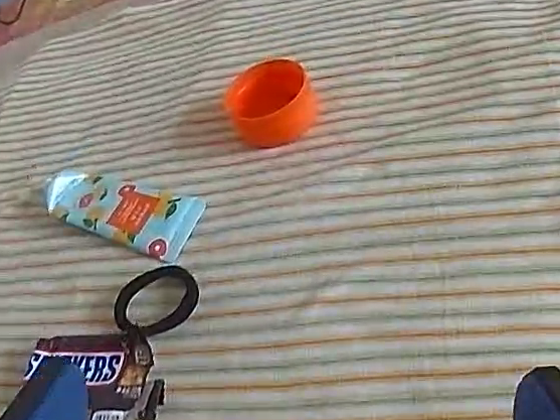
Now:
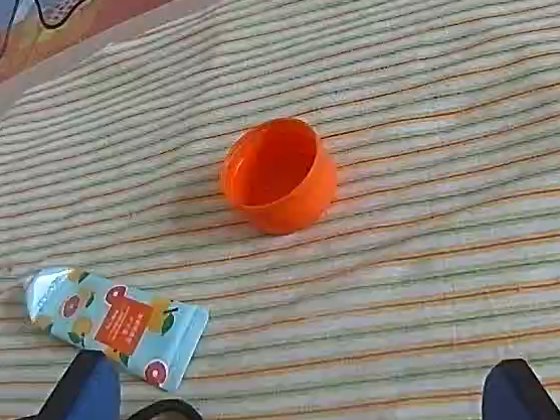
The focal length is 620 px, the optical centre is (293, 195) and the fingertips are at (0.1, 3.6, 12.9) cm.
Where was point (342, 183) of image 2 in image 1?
[321, 112]
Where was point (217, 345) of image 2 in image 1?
[211, 226]
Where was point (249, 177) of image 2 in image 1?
[249, 98]
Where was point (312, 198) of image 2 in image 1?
[298, 117]
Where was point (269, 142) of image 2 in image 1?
[267, 74]
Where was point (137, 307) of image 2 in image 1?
[145, 199]
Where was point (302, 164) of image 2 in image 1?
[291, 90]
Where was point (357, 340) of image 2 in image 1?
[325, 220]
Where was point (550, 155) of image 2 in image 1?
[486, 96]
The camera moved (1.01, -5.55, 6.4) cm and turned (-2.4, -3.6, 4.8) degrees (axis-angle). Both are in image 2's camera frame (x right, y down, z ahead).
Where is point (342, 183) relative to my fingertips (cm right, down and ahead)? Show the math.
Match in image 1: (321, 112)
Lens distortion: small
Without the rotation = (321, 112) rotated by (2.4, 3.6, -4.8) degrees = (352, 81)
Disparity in y = 81 - 183 = -102 px
Pixels from centre = 81 - 195 = -114 px
Depth = (focal length * move down - pixels from centre * move ahead) / disparity = (620 * (-5.55) - (-114) * 6.4) / (-102) = (-3441 - (-729.6)) / (-102) = -2711.4 / (-102) = 26.6 cm
Right of the camera = (x - centre x) * depth / focal length = (342 - 293) * 26.6 / 620 = 2.1 cm
Down from the camera = (y - centre y) * depth / focal length = (183 - 195) * 26.6 / 620 = -0.5 cm
From the fingertips = (right, down, depth) - fingertips = (2.1, -0.5, 26.6) - (0.1, 3.6, 12.9) = (2.0, -4.1, 13.7) cm
Between the fingers? no
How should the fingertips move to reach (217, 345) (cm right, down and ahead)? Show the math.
Match in image 1: (211, 226)
Lens distortion: small
Without the rotation = (211, 226) rotated by (2.4, 3.6, -4.8) degrees = (252, 205)
Disparity in y = 205 - 345 = -140 px
Pixels from centre = 205 - 195 = 10 px
Depth = (focal length * move down - pixels from centre * move ahead) / disparity = (620 * (-5.55) - 10 * 6.4) / (-140) = (-3441 - 64) / (-140) = -3505 / (-140) = 25.0 cm
Right of the camera ≈ -3.1 cm
Down from the camera ≈ 6.2 cm
From the fingertips = (right, down, depth) - fingertips = (-3.1, 6.2, 25.0) - (0.1, 3.6, 12.9) = (-3.2, 2.6, 12.1) cm
Between the fingers? no
